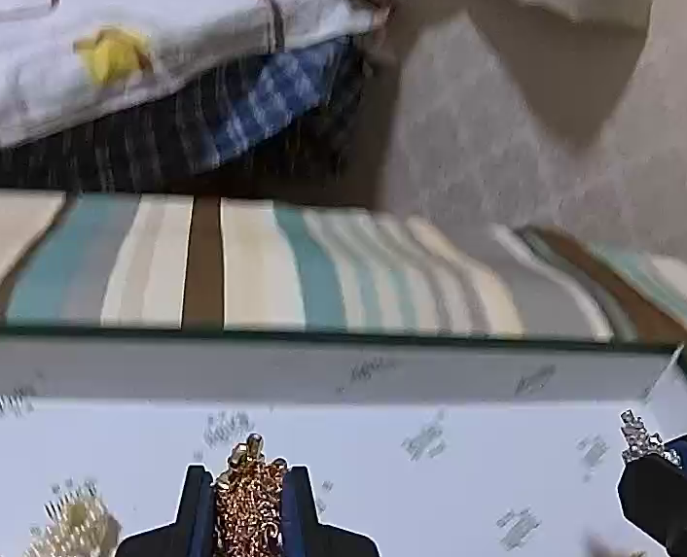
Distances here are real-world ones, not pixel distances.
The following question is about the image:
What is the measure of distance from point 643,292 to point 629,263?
0.222ft

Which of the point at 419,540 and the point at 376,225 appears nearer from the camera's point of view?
the point at 419,540

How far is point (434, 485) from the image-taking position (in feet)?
0.651

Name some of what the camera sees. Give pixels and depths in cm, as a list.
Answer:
- white tray floor (444, 490): 19.8 cm

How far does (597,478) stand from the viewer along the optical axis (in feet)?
0.708

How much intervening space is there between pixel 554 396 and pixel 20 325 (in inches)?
8.24

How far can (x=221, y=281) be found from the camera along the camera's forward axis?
0.841 feet

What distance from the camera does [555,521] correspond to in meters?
0.195

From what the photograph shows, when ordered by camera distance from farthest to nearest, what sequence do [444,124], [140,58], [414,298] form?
[444,124] → [140,58] → [414,298]

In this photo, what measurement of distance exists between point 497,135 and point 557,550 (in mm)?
755

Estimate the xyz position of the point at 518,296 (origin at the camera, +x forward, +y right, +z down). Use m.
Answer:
(0.290, 0.087, 0.008)

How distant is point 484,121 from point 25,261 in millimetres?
745

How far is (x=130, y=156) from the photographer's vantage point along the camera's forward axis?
2.101ft

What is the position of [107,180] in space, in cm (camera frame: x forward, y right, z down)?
(63.2, -26.1, -11.5)

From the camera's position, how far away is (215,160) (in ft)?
2.291

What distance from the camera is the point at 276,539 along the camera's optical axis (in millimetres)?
109

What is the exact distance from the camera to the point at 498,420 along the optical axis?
23.1cm

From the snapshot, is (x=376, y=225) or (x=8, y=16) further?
(x=8, y=16)
